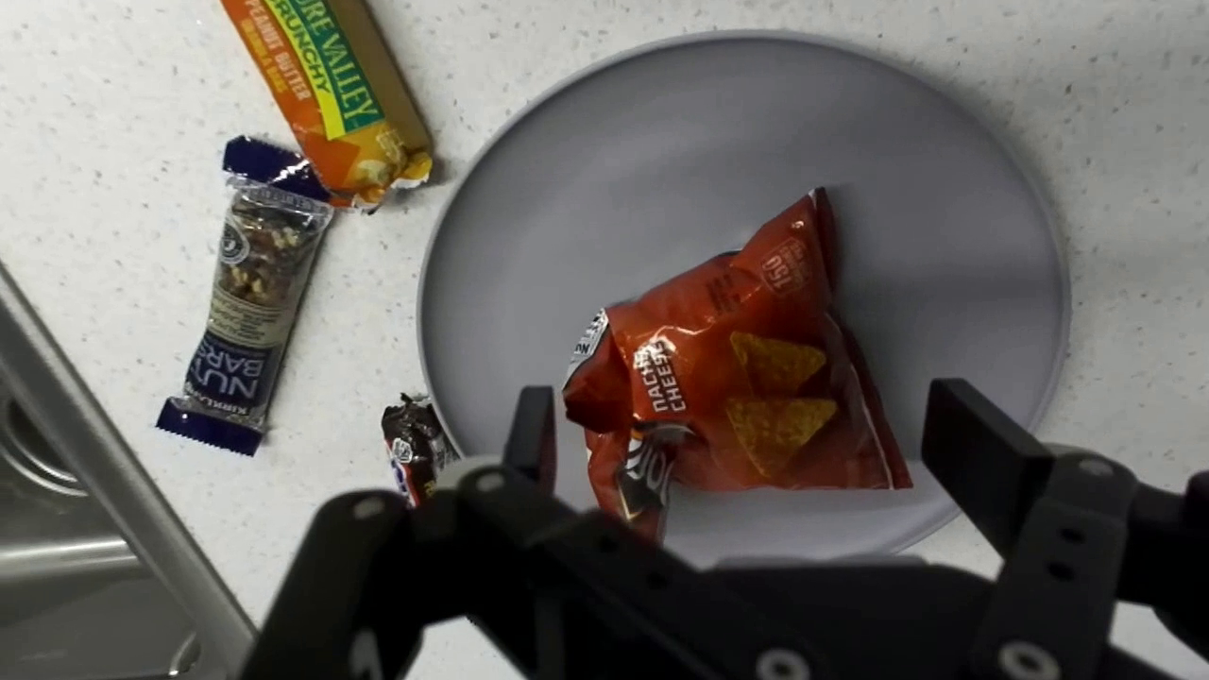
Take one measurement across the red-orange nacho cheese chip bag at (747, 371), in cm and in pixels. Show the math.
Physical span ≈ 11.3 cm
Opposite edges: (577, 422), (853, 341)
Span in pixels = √((853 - 577)² + (422 - 341)²) = 288 px
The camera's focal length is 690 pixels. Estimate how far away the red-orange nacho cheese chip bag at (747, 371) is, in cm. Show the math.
Depth = focal length · physical span / span in pixels = 690 · 11.3 / 288 = 27.1 cm
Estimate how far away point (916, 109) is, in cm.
24.0
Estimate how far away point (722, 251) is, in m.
0.28
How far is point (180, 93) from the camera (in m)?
0.27
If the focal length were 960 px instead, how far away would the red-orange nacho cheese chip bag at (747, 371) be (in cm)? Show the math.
Depth = focal length · physical span / span in pixels = 960 · 11.3 / 288 = 37.7 cm
